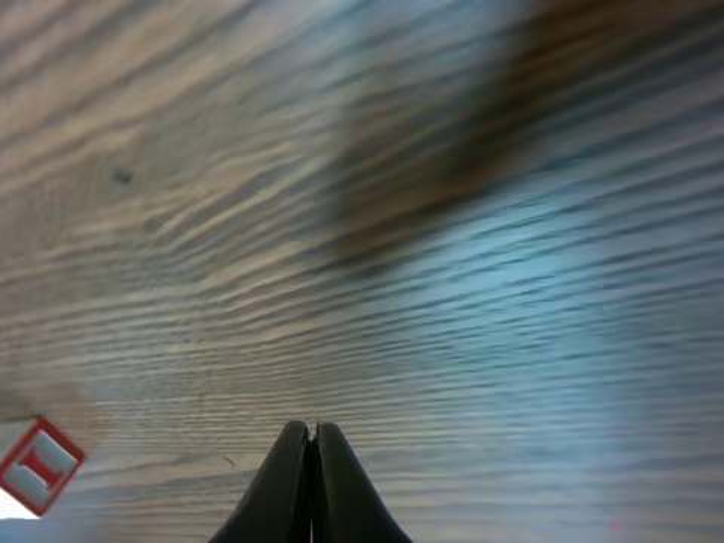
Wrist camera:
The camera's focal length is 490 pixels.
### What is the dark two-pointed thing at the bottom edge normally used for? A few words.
gripping and picking up objects

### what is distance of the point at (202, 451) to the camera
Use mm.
177 millimetres

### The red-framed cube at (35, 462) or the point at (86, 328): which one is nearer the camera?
the point at (86, 328)

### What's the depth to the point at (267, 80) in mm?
87 millimetres

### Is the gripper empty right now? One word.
Yes

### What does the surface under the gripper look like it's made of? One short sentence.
It looks like wood, or a wood-grain laminate.

